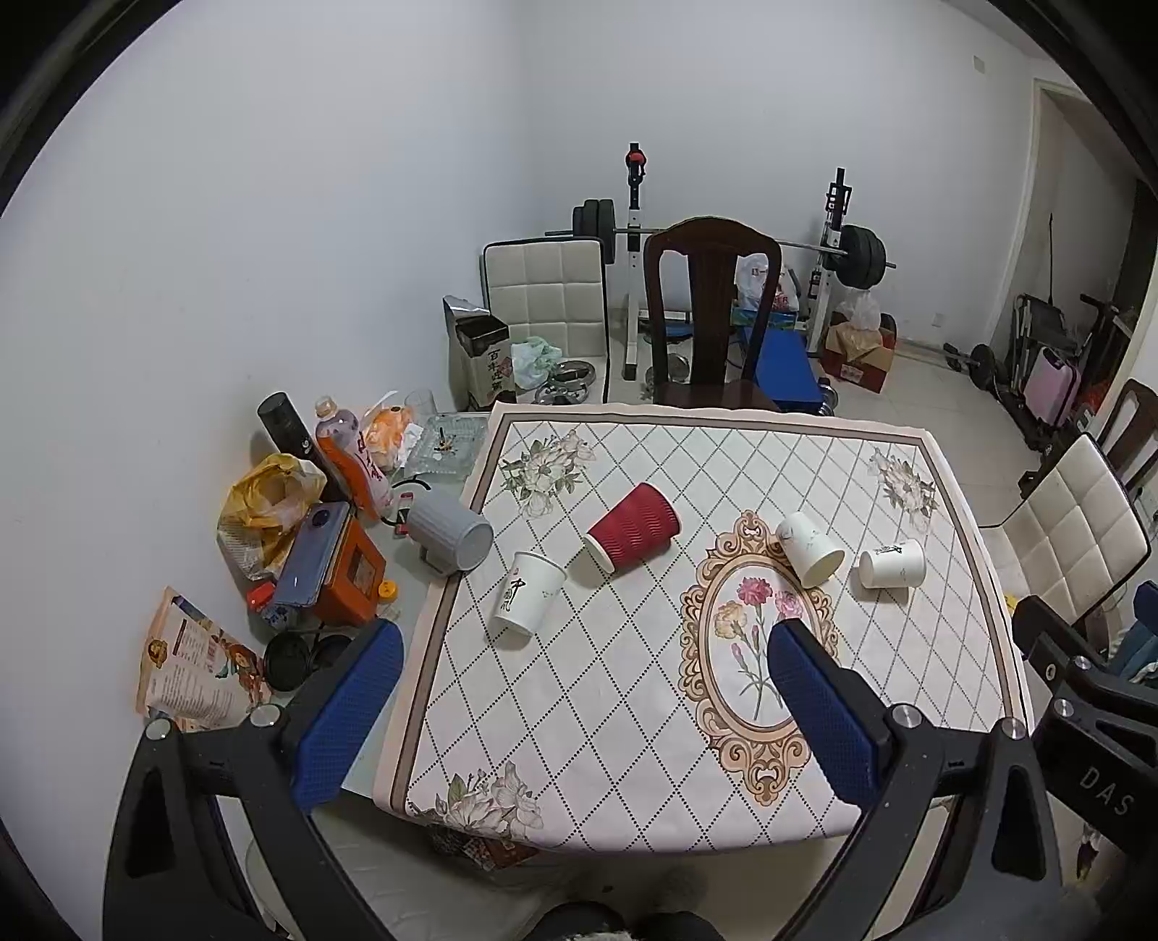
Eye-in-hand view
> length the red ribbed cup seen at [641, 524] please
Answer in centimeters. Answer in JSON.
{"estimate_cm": 11.9}
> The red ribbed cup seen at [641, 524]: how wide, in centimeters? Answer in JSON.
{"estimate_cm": 7.8}
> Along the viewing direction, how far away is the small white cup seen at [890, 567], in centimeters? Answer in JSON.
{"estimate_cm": 50.0}
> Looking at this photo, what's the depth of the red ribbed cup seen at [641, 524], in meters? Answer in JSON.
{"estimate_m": 0.565}
